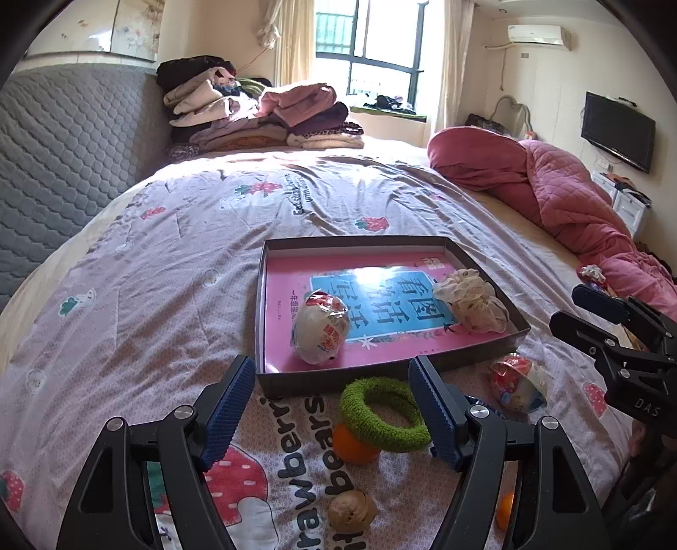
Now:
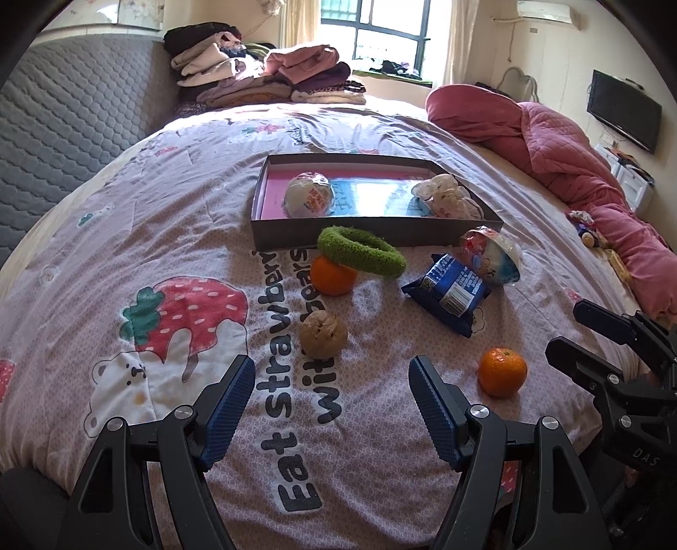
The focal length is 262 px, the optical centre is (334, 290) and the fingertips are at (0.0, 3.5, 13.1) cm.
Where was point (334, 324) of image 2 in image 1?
[365, 510]
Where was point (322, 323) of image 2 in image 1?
[353, 512]
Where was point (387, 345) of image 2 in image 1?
[414, 508]
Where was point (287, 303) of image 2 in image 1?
[310, 476]
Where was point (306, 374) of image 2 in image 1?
[337, 545]
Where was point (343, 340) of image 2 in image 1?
[372, 515]
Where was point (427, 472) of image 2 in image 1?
out of view
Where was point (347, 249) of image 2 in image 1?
[374, 432]
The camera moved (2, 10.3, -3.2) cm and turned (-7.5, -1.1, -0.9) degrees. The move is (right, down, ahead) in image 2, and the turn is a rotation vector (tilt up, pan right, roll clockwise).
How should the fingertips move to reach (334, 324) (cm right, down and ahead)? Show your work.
Same point in image 1: (365, 510)
Lens distortion: too large to triangulate
Depth ~ 17.3 cm
Right of the camera = (x - centre x) * depth / focal length = (334 - 334) * 17.3 / 262 = 0.0 cm
Down from the camera = (y - centre y) * depth / focal length = (324 - 290) * 17.3 / 262 = 2.2 cm
Offset = (right, down, depth) - fingertips = (0.0, 2.2, 17.3) - (0.0, 3.5, 13.1) = (0.0, -1.3, 4.2) cm
Between the fingers? no
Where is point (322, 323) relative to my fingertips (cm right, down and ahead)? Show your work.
Same point in image 1: (353, 512)
Lens distortion: too large to triangulate
Depth ~ 17.1 cm
Right of the camera = (x - centre x) * depth / focal length = (322 - 334) * 17.1 / 262 = -0.8 cm
Down from the camera = (y - centre y) * depth / focal length = (323 - 290) * 17.1 / 262 = 2.2 cm
Offset = (right, down, depth) - fingertips = (-0.8, 2.2, 17.1) - (0.0, 3.5, 13.1) = (-0.8, -1.3, 4.0) cm
Between the fingers? no
